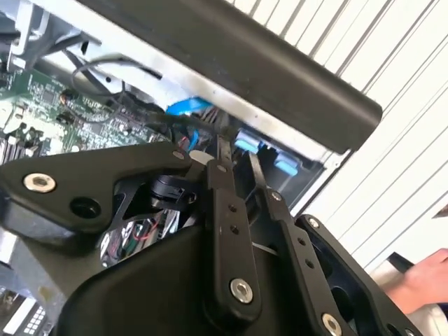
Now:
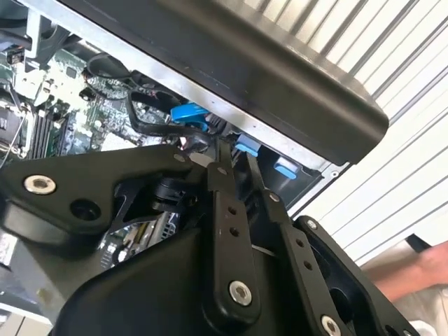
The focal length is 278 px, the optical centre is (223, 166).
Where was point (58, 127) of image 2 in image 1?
[30, 154]
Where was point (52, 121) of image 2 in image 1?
[23, 148]
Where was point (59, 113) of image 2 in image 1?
[31, 141]
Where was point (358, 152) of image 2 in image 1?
[357, 140]
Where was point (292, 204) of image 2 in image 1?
[292, 205]
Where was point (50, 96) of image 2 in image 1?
[22, 124]
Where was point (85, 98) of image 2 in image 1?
[63, 121]
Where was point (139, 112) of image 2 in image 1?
[121, 135]
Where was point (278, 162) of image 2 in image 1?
[278, 158]
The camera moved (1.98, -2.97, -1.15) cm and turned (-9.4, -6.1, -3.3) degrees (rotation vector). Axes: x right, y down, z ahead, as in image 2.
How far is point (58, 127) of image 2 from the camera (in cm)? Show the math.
Match in image 1: (30, 154)
Lens distortion: small
Corrected for the turn = (30, 154) rotated by (9.4, 6.1, 3.3) degrees = (69, 100)
Shift in y = 100 - 127 = -27 px
Pixels from centre = 100 - 166 = -66 px
Depth = (focal length × move down - pixels from centre × move ahead) / shift = (278 × (-2.97) - (-66) × (-1.15)) / (-27) = (-825.66 - 75.9) / (-27) = -901.56 / (-27) = 33.4 cm
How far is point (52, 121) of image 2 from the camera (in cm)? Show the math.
Match in image 1: (23, 148)
Lens distortion: small
Corrected for the turn = (23, 148) rotated by (9.4, 6.1, 3.3) degrees = (63, 94)
Shift in y = 94 - 121 = -27 px
Pixels from centre = 94 - 166 = -72 px
Depth = (focal length × move down - pixels from centre × move ahead) / shift = (278 × (-2.97) - (-72) × (-1.15)) / (-27) = (-825.66 - 82.8) / (-27) = -908.46 / (-27) = 33.6 cm
